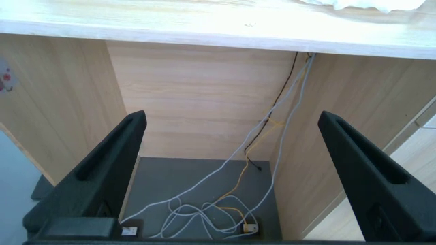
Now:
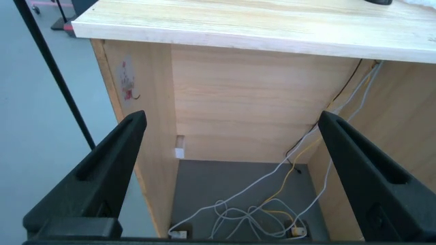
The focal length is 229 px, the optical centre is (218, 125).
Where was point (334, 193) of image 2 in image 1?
[285, 190]
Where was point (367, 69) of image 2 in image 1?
[302, 62]
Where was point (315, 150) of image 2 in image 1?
[274, 146]
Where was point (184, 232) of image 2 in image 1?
[135, 228]
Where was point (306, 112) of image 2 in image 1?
[255, 108]
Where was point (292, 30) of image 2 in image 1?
[74, 13]
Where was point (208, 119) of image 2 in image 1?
[159, 115]
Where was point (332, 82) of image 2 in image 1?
[273, 77]
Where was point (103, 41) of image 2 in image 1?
out of view
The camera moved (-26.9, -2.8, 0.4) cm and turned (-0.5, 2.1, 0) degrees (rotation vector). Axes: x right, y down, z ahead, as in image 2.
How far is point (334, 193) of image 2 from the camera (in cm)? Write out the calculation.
Match in image 1: (285, 190)
Lens distortion: small
With the camera's turn undone = (285, 190) rotated by (0.5, -2.1, 0) degrees = (276, 187)
Disparity in x = 276 − 334 = -58 px
Pixels from centre = 276 − 218 = 58 px
Depth = (focal length × move right − pixels from centre × move ahead) / disparity = (229 × (-26.9) − 58 × 0.4) / (-58) = (-6160.1 − 23.2) / (-58) = -6183.3 / (-58) = 106.6 cm
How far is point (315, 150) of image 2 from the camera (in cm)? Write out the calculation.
Match in image 1: (274, 146)
Lens distortion: small
With the camera's turn undone = (274, 146) rotated by (0.5, -2.1, 0) degrees = (265, 144)
Disparity in x = 265 − 315 = -50 px
Pixels from centre = 265 − 218 = 47 px
Depth = (focal length × move right − pixels from centre × move ahead) / disparity = (229 × (-26.9) − 47 × 0.4) / (-50) = (-6160.1 − 18.8) / (-50) = -6178.9 / (-50) = 123.6 cm
